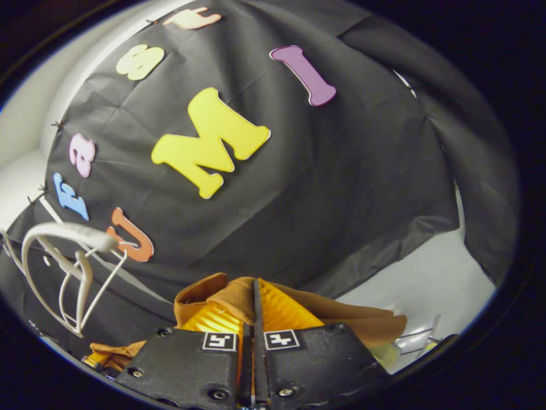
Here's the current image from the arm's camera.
(1) Pixel column 382, row 172 and pixel column 116, row 312: distance?
(1) 49.5 centimeters
(2) 106.5 centimeters
(3) 156.1 centimeters
(4) 72.6 centimeters
Solution: 3
(2) Estimate the true distance between pixel column 294, row 334 and pixel column 314, row 225.
(1) 151.4 centimeters
(2) 71.0 centimeters
Solution: 2
(3) Give the 3D distance separating pixel column 157, row 284 and pixel column 343, row 167.
(1) 112.6 centimeters
(2) 243.4 centimeters
(3) 52.1 centimeters
Solution: 1
(4) Along the viewing direction, how far away is pixel column 294, row 334?
(1) 28.8 centimeters
(2) 13.4 centimeters
(3) 6.2 centimeters
(4) 62.1 centimeters
Solution: 3
(5) What distance separates pixel column 369, row 211 from the camera?
(1) 78.1 centimeters
(2) 40.3 centimeters
Solution: 1
(6) Let me know the depth of pixel column 343, row 167.
(1) 242.0 centimeters
(2) 66.2 centimeters
(3) 126.6 centimeters
Solution: 2
(7) Looking at this photo, what's the depth of pixel column 314, row 225?
(1) 75.2 centimeters
(2) 45.9 centimeters
Solution: 1
(8) How far away does pixel column 157, row 284 sit from the point where this was shot?
(1) 151.2 centimeters
(2) 39.2 centimeters
(3) 77.0 centimeters
Solution: 3
